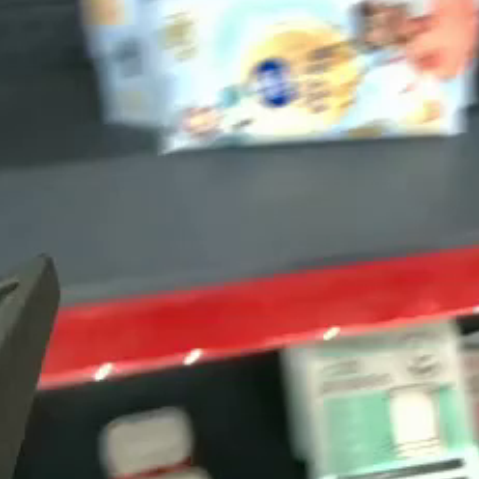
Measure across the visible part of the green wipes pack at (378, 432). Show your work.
Physical size ≈ 18.4 cm
Endpoints: (299, 447), (470, 415)
Size in pixels = sqrt((470 - 299)^2 + (447 - 415)^2) = 174 px
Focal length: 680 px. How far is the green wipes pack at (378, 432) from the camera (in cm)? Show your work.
Depth = focal length * physical size / size in pixels = 680 * 18.4 / 174 = 71.9 cm
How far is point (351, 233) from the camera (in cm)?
39.1
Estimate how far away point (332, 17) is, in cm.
41.2
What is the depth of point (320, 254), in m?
0.377
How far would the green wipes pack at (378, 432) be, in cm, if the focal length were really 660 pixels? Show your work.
Depth = focal length * physical size / size in pixels = 660 * 18.4 / 174 = 69.8 cm
